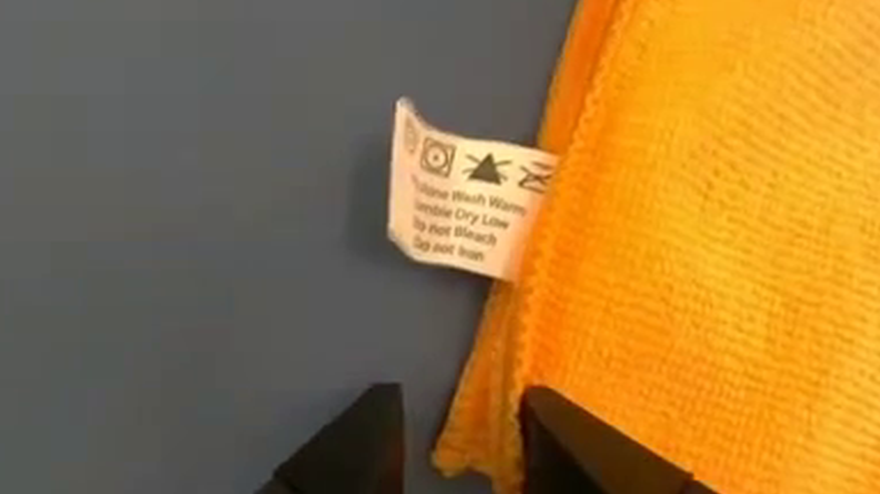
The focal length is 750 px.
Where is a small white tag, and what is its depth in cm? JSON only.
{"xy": [469, 182], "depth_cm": 11.8}
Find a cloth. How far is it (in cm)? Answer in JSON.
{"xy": [812, 295], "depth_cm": 12.3}
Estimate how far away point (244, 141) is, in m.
0.12
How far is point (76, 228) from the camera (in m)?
0.12
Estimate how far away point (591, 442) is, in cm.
8.3
